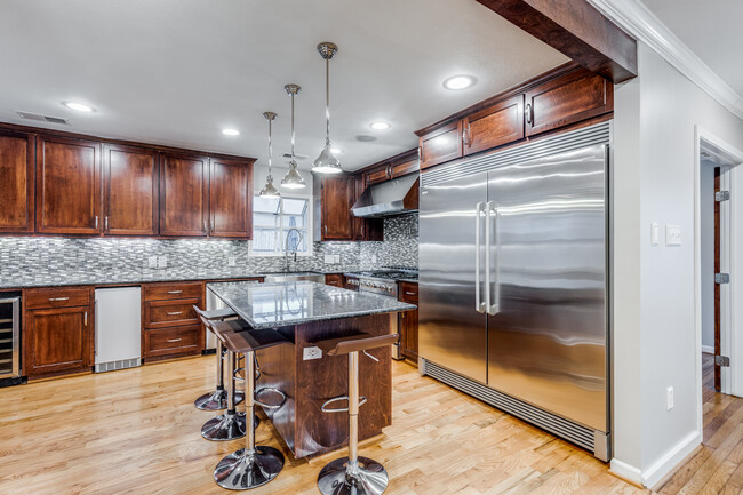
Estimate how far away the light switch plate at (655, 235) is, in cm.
199.8
